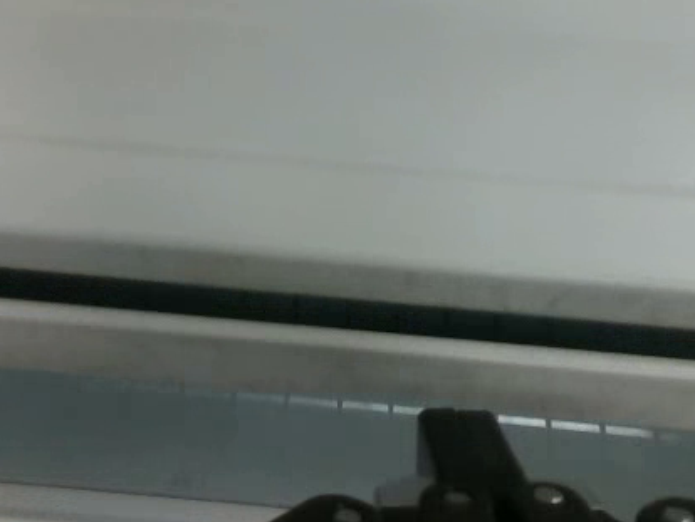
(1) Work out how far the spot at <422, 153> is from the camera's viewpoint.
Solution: The camera is 19.9 centimetres from the spot at <422, 153>.
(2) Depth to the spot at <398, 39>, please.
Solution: That's 20.9 centimetres.
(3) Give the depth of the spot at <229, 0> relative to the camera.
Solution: It's roughly 21.0 centimetres from the lens.
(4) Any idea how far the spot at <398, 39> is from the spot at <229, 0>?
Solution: Estimated: 3.6 centimetres.
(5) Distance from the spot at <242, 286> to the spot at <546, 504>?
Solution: Looks like 8.1 centimetres.
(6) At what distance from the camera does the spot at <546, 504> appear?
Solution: It's roughly 13.8 centimetres from the lens.
